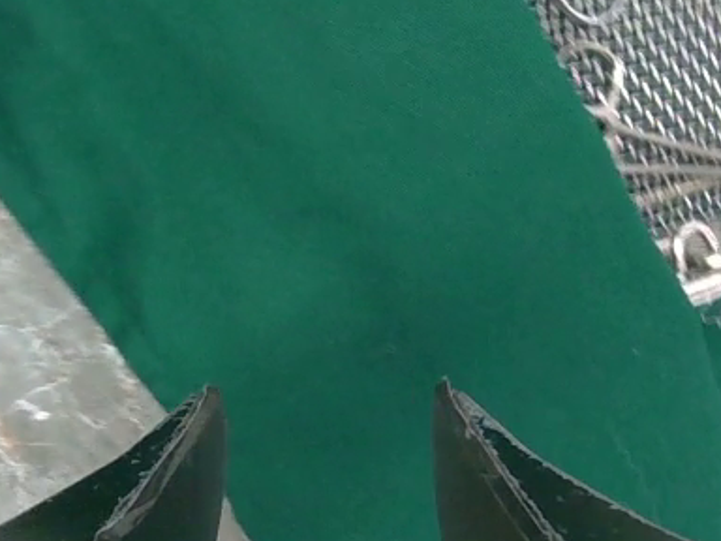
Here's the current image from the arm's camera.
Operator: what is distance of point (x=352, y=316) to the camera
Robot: 23.1 cm.
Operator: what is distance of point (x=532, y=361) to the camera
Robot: 23.0 cm.
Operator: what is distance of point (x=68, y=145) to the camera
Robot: 22.4 cm.
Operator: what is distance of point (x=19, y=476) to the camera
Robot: 22.8 cm.
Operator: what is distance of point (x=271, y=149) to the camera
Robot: 22.0 cm.
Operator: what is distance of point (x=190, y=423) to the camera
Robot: 11.9 cm.
